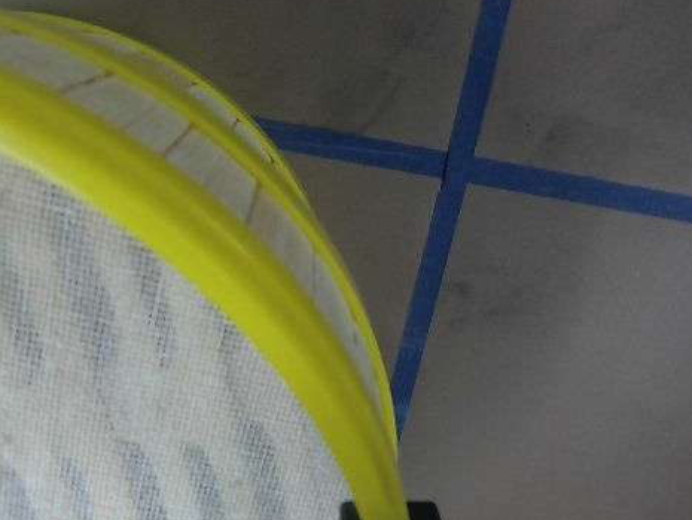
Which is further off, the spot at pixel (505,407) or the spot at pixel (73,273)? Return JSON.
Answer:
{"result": "spot at pixel (505,407)"}
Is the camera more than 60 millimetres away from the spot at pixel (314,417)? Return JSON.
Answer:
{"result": true}
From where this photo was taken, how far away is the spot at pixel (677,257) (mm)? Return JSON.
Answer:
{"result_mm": 273}
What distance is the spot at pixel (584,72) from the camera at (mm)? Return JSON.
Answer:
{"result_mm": 249}
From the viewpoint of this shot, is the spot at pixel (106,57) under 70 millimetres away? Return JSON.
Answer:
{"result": false}
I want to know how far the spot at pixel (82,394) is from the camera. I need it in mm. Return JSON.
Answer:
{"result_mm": 151}
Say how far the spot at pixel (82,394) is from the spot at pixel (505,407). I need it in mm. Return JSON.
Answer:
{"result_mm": 192}
